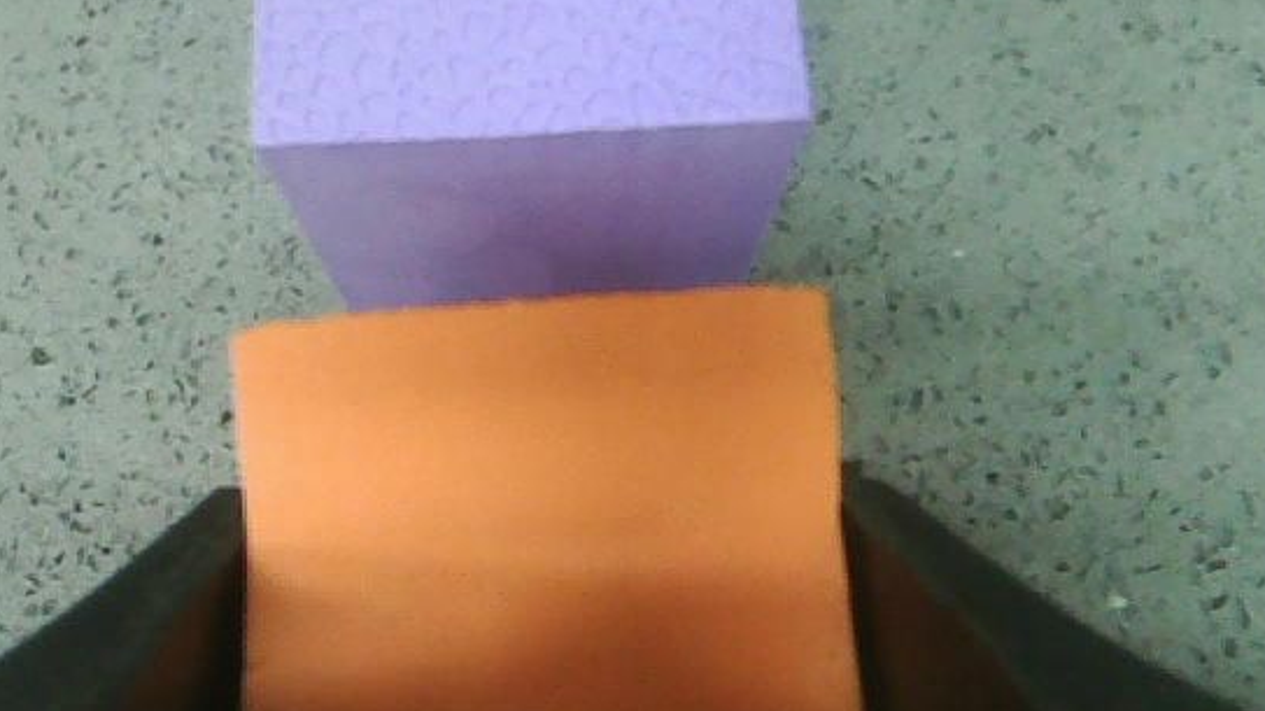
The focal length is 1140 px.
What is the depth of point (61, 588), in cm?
16.6
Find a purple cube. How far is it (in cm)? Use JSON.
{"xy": [532, 80], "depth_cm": 12.4}
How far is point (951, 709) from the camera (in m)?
0.087
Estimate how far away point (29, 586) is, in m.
0.166
